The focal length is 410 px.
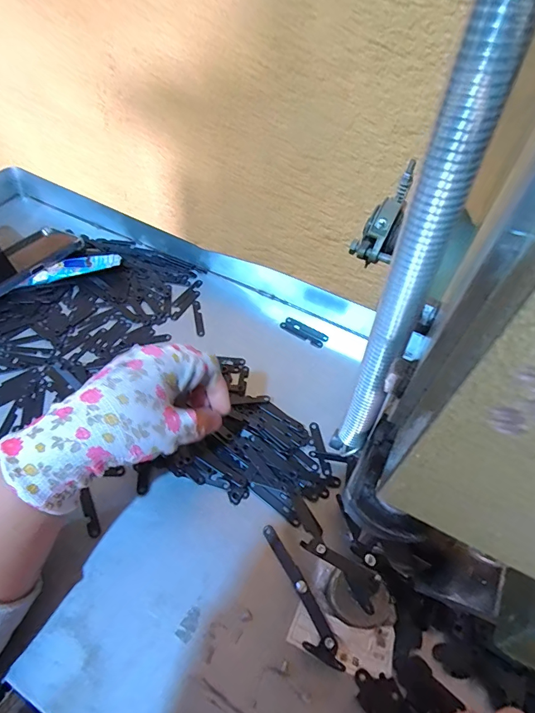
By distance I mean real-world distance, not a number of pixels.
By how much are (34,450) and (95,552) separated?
0.362 feet

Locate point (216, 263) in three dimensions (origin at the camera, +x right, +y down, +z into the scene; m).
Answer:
(-0.063, -0.112, 0.503)

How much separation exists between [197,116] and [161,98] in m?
0.108

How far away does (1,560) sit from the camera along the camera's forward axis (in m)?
0.225

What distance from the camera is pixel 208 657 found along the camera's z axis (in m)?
0.265

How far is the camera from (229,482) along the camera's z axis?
33.8cm

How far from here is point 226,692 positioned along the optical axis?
254 millimetres

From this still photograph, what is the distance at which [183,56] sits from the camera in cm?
111.5

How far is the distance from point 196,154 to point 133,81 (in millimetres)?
262

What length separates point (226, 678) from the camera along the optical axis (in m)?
0.258

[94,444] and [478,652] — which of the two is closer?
[94,444]

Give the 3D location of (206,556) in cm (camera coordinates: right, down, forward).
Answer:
(-4.6, 15.0, 30.5)

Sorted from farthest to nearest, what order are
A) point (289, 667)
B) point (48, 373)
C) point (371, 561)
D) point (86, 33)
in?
point (86, 33)
point (48, 373)
point (371, 561)
point (289, 667)

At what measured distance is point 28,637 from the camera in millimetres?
260

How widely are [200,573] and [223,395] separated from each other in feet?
0.427

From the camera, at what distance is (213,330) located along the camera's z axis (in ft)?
1.467

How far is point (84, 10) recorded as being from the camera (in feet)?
3.642

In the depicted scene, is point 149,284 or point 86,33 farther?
point 86,33

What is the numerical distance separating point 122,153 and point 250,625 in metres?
1.512

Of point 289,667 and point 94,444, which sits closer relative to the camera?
point 94,444

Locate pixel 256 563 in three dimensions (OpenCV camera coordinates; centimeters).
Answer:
(-0.8, 15.3, 30.3)

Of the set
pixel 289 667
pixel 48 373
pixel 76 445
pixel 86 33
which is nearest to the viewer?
pixel 76 445

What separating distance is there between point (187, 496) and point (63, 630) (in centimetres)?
11.8
